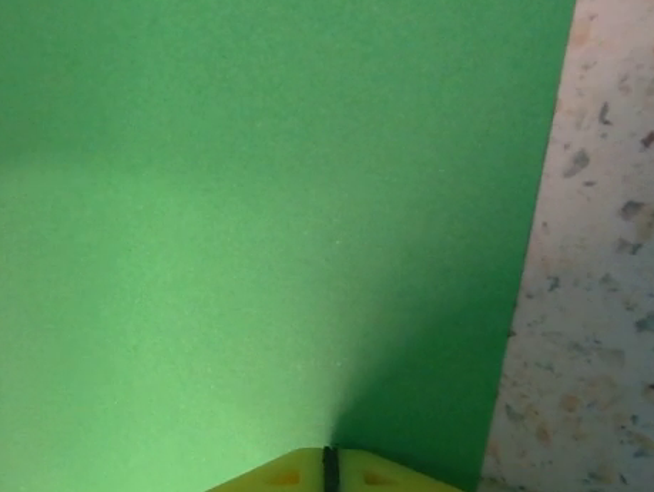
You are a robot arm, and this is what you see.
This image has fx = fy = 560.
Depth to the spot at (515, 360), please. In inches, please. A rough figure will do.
3

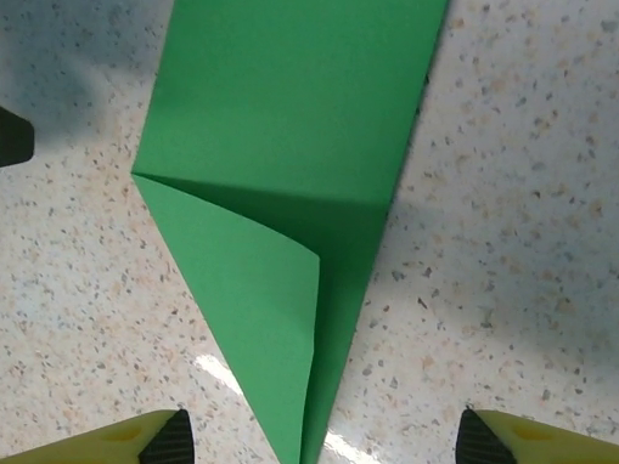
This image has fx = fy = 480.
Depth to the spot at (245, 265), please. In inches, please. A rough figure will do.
7

